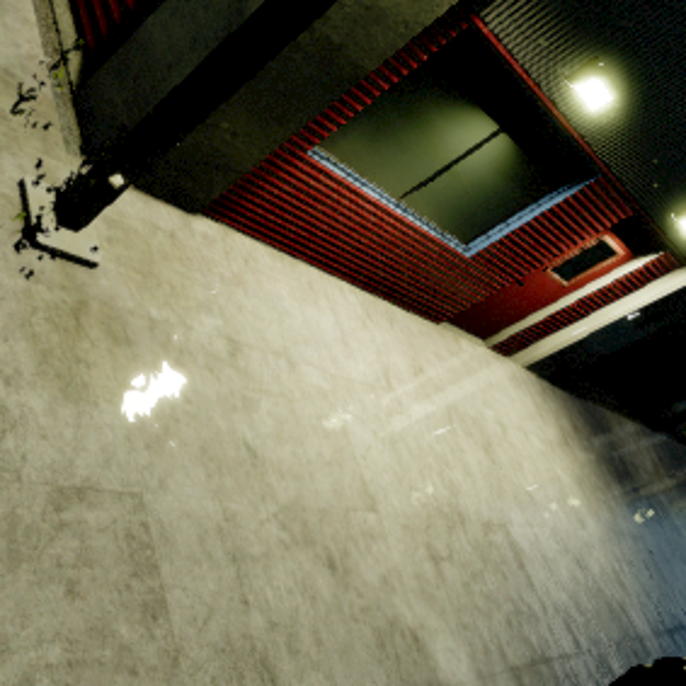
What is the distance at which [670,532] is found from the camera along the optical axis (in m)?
14.0

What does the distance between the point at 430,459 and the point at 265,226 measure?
264 centimetres

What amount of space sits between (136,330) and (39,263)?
77cm

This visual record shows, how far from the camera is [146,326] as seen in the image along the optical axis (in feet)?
16.0

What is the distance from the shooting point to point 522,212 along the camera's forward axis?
28.4 ft

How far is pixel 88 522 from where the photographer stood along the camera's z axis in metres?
3.66

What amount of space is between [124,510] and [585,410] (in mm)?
11101

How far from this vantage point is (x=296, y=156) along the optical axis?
6333mm

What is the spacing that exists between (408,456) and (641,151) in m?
3.79

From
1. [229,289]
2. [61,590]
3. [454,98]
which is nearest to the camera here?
[61,590]

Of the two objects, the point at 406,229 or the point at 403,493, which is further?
the point at 406,229

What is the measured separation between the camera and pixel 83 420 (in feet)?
13.0

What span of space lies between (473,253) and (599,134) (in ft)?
5.85

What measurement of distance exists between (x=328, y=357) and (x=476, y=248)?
9.14 ft

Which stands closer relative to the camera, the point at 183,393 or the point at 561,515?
the point at 183,393

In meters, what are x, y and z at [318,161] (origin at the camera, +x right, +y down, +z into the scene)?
(-0.24, -1.52, 6.50)

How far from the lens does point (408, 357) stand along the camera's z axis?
849cm

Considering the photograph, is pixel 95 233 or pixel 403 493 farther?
pixel 403 493

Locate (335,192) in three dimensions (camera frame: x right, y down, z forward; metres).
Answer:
(-0.11, -1.34, 6.98)

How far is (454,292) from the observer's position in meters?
9.59

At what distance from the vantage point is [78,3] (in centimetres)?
641

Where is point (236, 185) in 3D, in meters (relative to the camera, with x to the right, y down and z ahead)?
(-0.92, -1.32, 6.37)

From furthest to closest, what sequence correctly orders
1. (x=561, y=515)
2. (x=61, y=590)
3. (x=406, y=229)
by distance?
(x=561, y=515) → (x=406, y=229) → (x=61, y=590)
